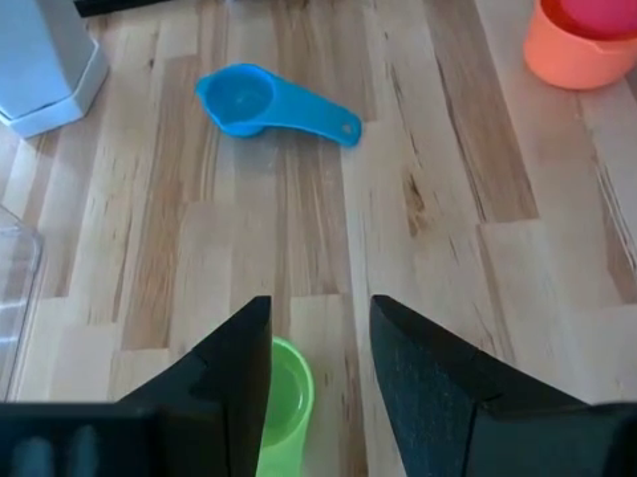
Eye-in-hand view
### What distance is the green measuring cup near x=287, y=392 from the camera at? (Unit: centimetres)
27.4 centimetres

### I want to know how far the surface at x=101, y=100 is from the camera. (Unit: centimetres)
41.2 centimetres

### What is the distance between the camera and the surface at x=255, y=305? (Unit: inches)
3.8 inches

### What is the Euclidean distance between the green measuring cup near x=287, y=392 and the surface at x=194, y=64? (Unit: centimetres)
32.2 centimetres

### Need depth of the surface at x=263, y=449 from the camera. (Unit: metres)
0.235 metres

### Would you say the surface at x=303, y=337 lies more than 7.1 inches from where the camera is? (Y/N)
Y

